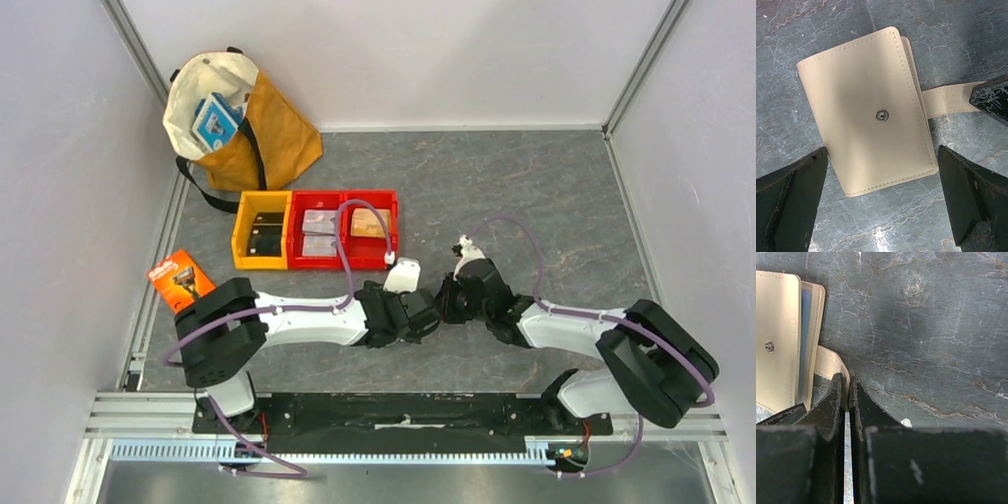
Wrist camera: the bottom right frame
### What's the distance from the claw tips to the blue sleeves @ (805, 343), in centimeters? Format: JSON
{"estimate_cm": 4.2}

